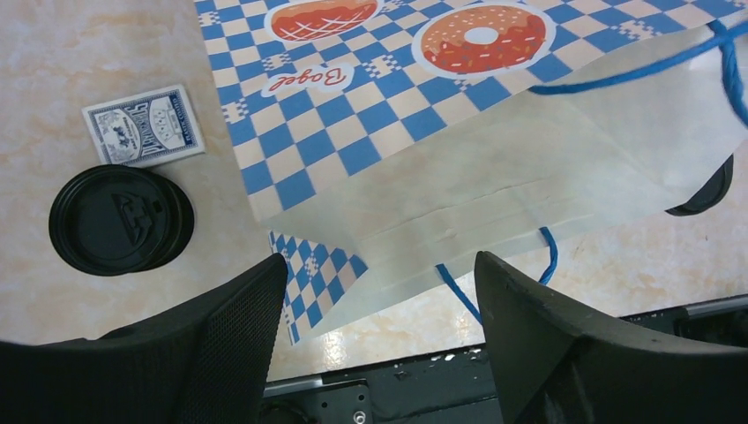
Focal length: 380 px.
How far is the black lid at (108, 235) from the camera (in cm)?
31.4
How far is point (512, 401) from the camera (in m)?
0.107
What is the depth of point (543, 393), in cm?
8.6
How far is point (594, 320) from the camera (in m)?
0.082
